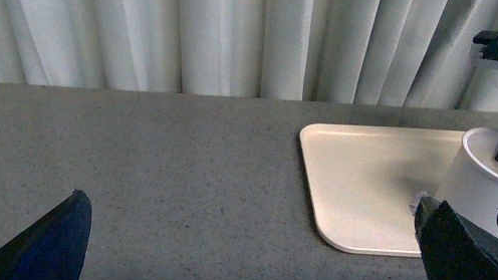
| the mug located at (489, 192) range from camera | 349 mm |
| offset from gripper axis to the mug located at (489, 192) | right: 234 mm; down: 158 mm |
